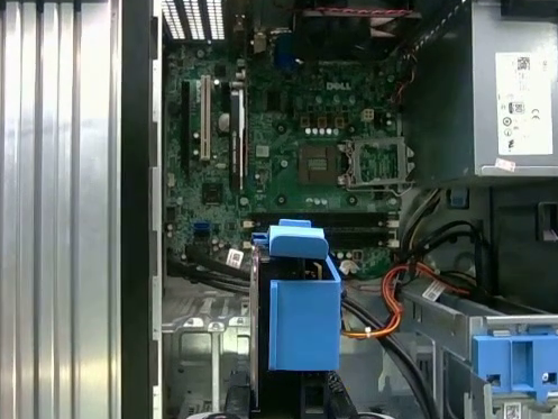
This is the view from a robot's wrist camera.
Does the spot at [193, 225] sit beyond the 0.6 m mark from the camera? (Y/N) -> N.
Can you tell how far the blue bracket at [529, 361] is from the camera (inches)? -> Roughly 12.9 in.
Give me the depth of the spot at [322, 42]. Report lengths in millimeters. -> Roughly 382 mm.
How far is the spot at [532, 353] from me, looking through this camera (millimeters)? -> Roughly 324 mm.
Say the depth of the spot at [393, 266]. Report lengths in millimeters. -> Roughly 448 mm.
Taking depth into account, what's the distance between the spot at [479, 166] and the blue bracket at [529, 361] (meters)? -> Roughly 0.146 m.
